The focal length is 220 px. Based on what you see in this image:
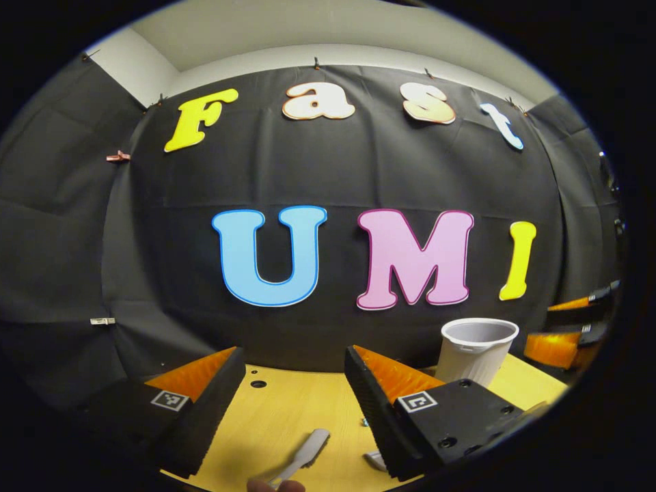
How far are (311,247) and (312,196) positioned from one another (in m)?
0.157

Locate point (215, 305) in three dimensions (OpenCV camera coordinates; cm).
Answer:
(-34.0, 21.0, 58.3)

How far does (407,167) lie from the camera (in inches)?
23.03

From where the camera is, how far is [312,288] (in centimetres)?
58.2

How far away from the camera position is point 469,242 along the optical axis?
0.598 metres

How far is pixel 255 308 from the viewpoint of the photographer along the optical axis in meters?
0.586

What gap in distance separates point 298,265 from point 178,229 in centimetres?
40.1

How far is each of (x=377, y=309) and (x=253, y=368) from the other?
0.490 m

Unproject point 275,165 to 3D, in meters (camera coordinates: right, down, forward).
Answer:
(-0.140, -0.261, 0.564)

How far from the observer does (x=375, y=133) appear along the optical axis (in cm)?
58.1

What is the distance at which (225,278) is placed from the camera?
22.27 inches

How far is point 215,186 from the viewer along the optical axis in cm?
55.9

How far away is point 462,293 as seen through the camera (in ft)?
1.989

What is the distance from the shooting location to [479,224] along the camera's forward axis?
0.597 m

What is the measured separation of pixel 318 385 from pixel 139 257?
0.779 m

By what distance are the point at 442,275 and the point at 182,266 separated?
80.6 centimetres

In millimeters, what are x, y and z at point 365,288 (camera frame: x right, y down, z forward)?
(107, 135, 598)

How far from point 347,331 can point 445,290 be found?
1.107 ft
